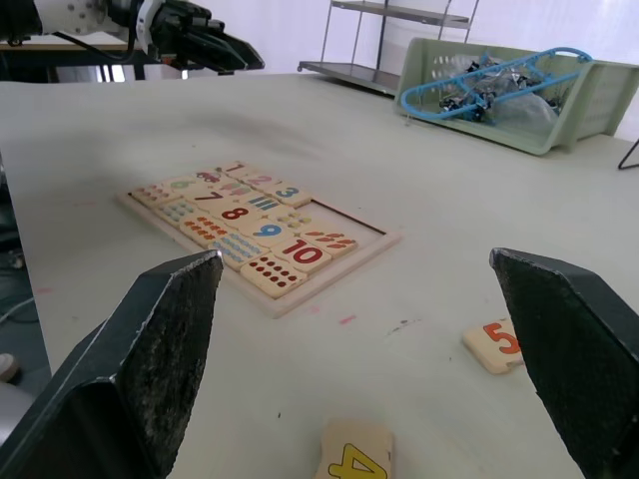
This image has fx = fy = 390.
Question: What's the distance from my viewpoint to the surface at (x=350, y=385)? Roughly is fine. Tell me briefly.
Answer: It's about 18 centimetres away.

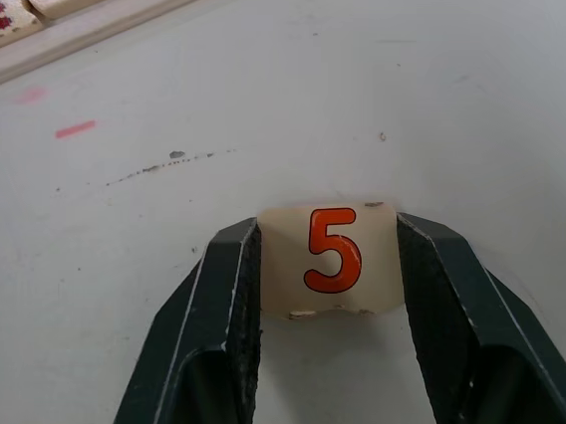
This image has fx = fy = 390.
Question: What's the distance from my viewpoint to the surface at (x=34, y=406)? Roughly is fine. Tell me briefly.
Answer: It's about 9 centimetres away.

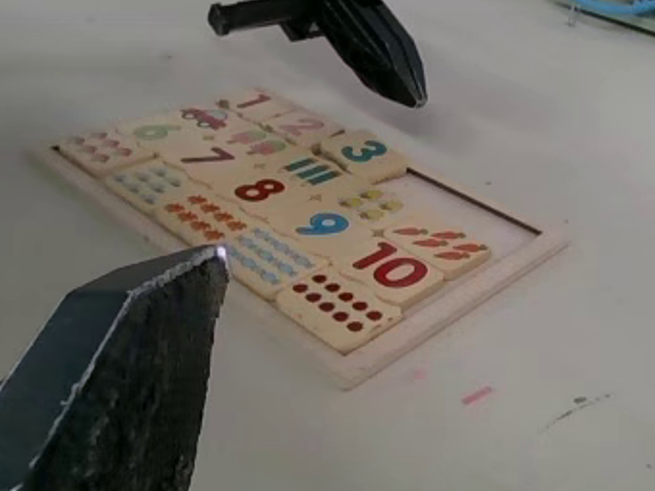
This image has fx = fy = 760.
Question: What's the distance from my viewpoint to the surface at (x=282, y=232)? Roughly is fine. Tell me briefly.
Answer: It's about 29 centimetres away.

